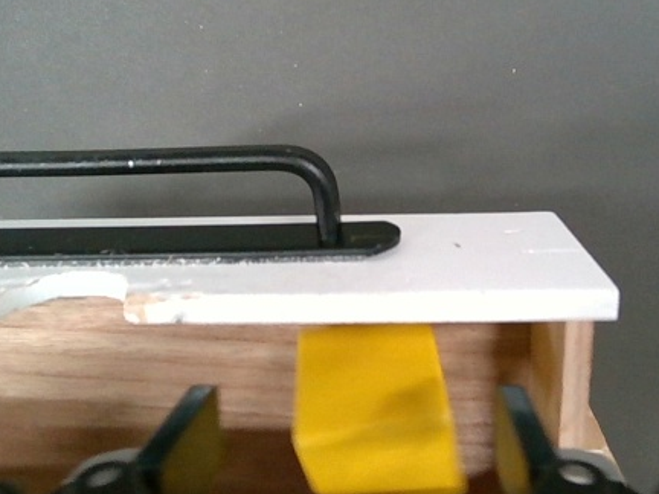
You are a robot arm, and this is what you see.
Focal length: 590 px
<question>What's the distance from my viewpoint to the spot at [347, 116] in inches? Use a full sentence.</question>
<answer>The spot at [347, 116] lies at roughly 13.0 in from the camera.</answer>
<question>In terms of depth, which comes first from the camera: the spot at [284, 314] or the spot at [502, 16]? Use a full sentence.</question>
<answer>Of the two, the spot at [284, 314] and the spot at [502, 16], the one nearest the camera is the spot at [284, 314].</answer>
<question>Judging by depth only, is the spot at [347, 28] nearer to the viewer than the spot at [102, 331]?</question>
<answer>no</answer>
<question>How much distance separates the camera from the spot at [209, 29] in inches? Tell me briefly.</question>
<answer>The scene depth at the spot at [209, 29] is 12.7 in.</answer>
